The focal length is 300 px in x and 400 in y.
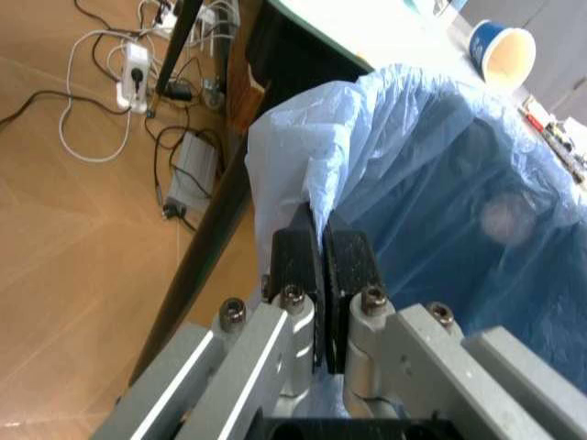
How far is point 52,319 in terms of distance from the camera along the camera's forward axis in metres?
0.683

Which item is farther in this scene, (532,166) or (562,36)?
(562,36)

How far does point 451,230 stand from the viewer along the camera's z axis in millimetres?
216

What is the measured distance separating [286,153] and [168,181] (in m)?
0.987

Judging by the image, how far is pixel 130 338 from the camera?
754 mm

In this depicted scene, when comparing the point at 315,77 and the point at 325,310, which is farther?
the point at 315,77

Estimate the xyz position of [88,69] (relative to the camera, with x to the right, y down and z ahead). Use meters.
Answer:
(-0.720, -0.402, 1.042)

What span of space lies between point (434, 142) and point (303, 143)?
0.106 m

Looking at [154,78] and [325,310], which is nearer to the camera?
[325,310]

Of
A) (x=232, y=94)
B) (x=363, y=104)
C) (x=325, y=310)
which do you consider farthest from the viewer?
(x=232, y=94)

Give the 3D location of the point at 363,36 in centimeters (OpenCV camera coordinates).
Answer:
(6.1, -11.7, 25.2)

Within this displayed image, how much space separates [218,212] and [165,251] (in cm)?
59.1

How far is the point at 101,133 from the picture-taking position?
0.963 metres

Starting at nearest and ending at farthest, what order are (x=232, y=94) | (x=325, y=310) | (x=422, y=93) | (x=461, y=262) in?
(x=325, y=310) → (x=422, y=93) → (x=461, y=262) → (x=232, y=94)

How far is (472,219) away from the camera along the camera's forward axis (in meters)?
0.211

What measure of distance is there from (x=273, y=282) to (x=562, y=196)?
20.8cm

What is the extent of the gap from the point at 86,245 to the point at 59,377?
25.8 centimetres

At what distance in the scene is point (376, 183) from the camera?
19.6 cm

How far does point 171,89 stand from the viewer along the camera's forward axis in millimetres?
1198

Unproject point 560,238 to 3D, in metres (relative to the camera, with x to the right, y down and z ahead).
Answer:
(0.178, 0.009, 0.196)

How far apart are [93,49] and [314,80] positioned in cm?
121.2

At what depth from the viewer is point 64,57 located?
101.2 centimetres

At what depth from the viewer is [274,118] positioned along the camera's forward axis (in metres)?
0.144
